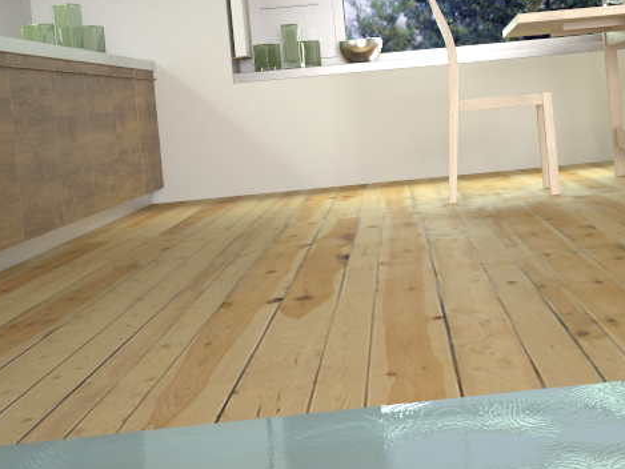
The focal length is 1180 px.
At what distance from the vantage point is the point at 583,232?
3612 mm

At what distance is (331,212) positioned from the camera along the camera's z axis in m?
5.18

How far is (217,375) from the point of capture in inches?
86.2

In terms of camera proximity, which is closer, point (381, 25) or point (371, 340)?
point (371, 340)

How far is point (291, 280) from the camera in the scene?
3263 millimetres

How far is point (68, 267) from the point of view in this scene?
414cm

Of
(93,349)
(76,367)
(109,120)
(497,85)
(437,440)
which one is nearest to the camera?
(437,440)

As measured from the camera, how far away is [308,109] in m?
6.74

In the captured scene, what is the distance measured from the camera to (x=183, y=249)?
14.1 ft

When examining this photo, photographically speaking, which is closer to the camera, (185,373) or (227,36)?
(185,373)

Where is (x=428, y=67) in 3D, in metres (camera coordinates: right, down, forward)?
(0.66, -0.95, 6.67)

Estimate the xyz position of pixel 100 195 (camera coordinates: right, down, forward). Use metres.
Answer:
(-0.93, -0.18, 5.39)

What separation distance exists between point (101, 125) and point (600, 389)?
13.3ft

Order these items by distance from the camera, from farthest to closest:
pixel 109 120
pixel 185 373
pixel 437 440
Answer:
pixel 109 120
pixel 185 373
pixel 437 440

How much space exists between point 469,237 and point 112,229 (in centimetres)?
214

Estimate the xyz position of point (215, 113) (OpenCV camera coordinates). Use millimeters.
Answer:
(-548, -686, 6775)

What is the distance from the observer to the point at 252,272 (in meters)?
3.51

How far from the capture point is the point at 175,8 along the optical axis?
672 centimetres

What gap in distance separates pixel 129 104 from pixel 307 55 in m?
1.23

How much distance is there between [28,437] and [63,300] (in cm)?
147

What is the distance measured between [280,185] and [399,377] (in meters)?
4.83

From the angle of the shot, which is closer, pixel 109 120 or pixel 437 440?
pixel 437 440

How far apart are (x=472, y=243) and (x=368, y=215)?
4.19 feet
